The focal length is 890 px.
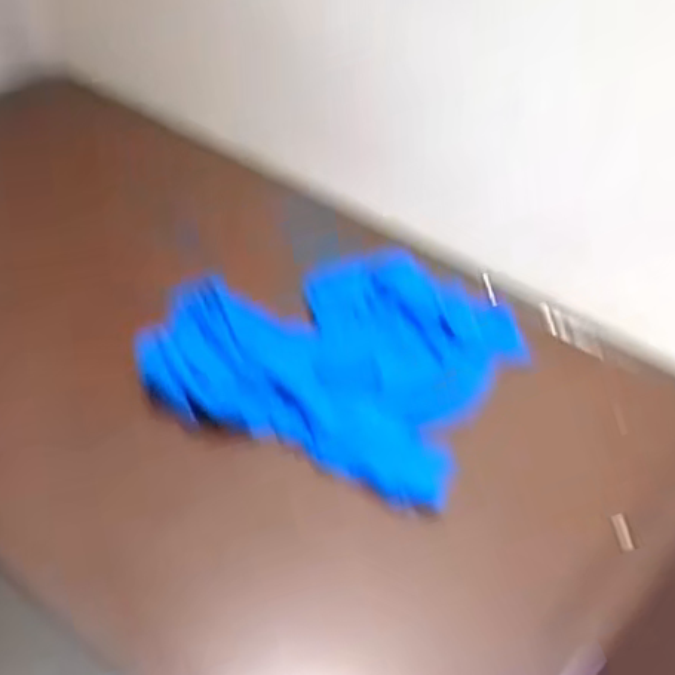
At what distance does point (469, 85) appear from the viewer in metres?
0.973

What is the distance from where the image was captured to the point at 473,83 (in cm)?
96.7

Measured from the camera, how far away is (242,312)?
1.817 feet

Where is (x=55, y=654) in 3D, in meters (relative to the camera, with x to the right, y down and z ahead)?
(-0.325, 0.366, 0.972)

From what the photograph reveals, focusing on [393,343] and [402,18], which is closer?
[393,343]

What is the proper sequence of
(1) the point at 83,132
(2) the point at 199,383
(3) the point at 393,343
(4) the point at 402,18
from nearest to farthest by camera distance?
1. (2) the point at 199,383
2. (3) the point at 393,343
3. (1) the point at 83,132
4. (4) the point at 402,18

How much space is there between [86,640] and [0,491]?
0.198 metres

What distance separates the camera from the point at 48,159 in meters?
0.970

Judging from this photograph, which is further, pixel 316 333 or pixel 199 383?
pixel 316 333

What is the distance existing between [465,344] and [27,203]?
60.5cm

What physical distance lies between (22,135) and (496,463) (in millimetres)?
619

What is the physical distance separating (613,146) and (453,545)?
361mm

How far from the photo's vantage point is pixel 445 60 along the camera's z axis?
3.286 feet

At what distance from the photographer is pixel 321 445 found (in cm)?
49.2

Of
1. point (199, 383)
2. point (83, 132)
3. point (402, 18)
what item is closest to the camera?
point (199, 383)

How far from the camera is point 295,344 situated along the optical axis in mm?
548

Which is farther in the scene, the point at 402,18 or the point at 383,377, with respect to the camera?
the point at 402,18

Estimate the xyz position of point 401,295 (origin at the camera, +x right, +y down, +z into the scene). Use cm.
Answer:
(4.1, -2.6, 59.0)

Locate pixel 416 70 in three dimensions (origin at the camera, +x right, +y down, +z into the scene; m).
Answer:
(0.085, -0.293, 1.034)

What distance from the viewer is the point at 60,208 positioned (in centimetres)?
97.5

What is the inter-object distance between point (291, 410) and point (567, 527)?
0.288 m

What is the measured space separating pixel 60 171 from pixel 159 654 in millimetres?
547

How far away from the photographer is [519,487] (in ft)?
2.326
